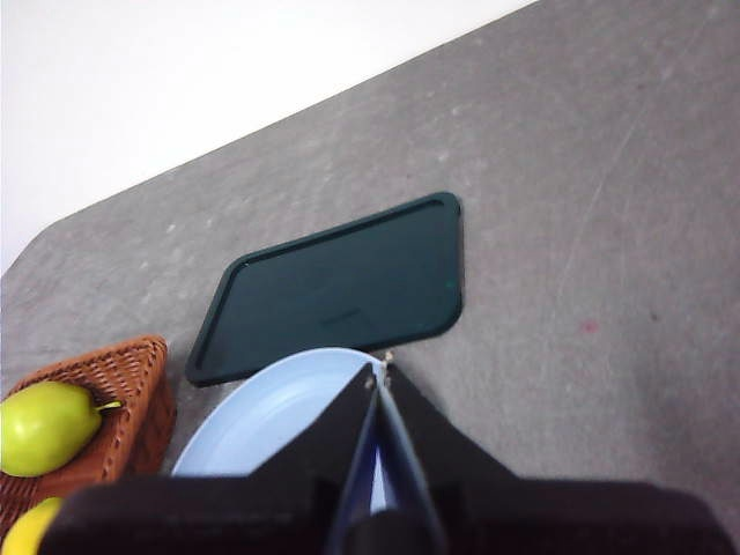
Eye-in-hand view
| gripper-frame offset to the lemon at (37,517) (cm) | 23.3 left; 20.9 down; 16.6 forward |
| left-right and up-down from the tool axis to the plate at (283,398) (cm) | 7.5 left; 16.6 down |
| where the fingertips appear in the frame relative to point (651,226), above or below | below |
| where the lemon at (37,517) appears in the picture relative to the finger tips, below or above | below |
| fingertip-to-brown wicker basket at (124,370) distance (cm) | 41.2 |
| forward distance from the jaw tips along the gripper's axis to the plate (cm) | 24.4 |
